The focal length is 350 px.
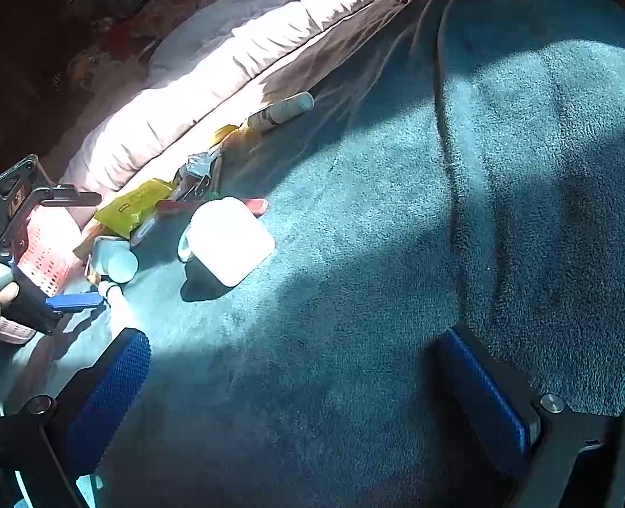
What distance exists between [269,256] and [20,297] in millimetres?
182

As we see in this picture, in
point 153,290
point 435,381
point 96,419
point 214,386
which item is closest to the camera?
point 96,419

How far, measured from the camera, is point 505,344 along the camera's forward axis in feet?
0.373

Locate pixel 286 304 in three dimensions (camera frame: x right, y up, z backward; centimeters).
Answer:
(-1.4, -2.7, -19.1)

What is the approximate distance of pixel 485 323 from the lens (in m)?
0.123

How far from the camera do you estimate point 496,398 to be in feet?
0.256

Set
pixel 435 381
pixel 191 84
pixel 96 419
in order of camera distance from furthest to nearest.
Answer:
pixel 191 84 > pixel 435 381 > pixel 96 419

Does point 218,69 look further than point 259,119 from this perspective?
Yes

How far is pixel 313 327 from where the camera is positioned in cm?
17.3

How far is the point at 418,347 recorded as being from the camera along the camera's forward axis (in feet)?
0.442

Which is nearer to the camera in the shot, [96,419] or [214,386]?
[96,419]

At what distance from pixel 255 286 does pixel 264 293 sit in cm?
1.0

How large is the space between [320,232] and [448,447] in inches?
5.41

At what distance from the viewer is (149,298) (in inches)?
11.08

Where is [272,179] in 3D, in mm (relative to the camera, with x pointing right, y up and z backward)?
(-32, 59, -281)

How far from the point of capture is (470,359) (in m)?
0.097

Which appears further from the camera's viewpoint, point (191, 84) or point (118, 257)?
point (191, 84)

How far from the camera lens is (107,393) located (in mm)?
81

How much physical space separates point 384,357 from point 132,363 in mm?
96

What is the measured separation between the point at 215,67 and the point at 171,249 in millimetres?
385

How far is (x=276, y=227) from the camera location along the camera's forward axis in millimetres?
237

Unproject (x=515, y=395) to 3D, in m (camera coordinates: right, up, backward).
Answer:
(0.052, -0.037, -0.076)

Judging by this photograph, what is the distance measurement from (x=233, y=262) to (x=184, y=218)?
0.502 ft
